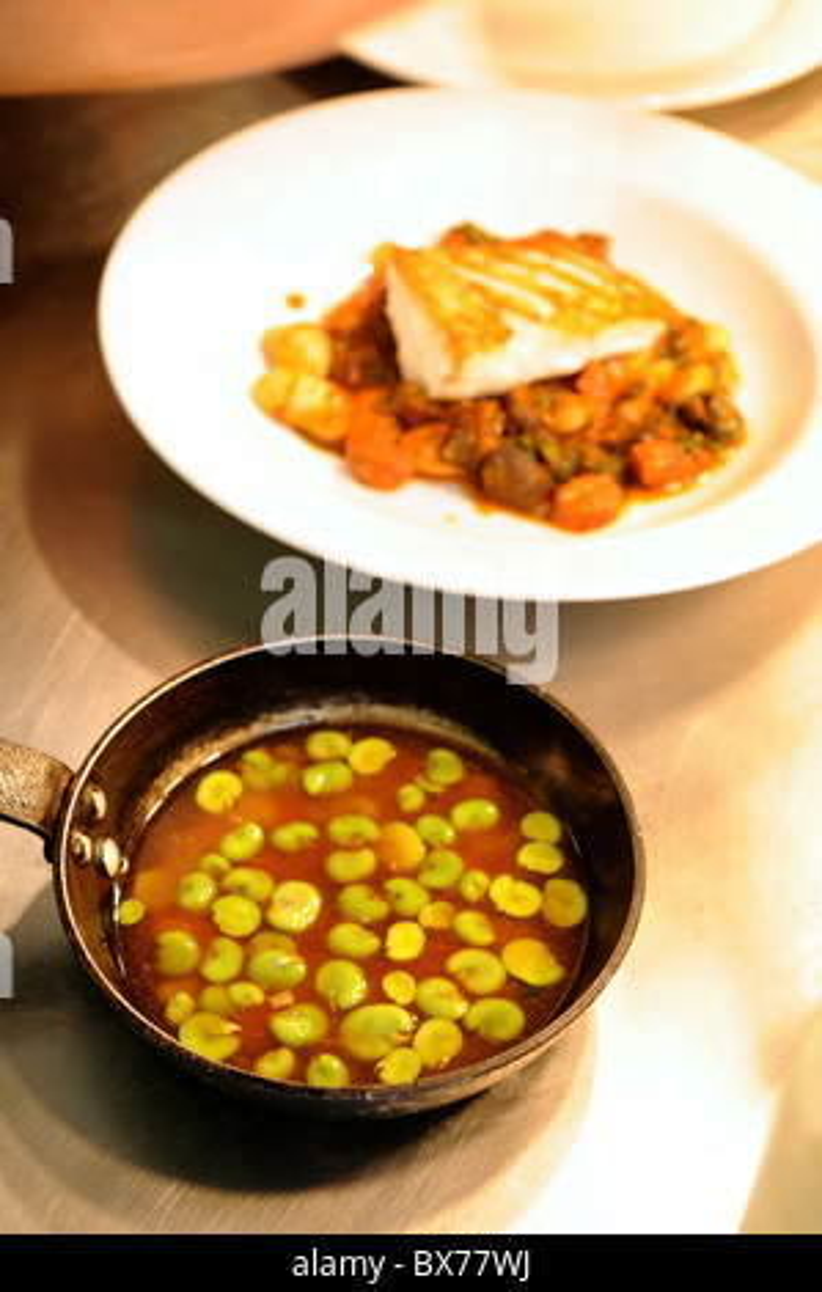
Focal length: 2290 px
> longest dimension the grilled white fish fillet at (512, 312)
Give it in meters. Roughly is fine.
It comes to about 0.09 m.
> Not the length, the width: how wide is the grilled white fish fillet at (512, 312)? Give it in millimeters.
Best guess: 48 mm.
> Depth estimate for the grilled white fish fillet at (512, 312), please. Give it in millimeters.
I'd estimate 773 mm.
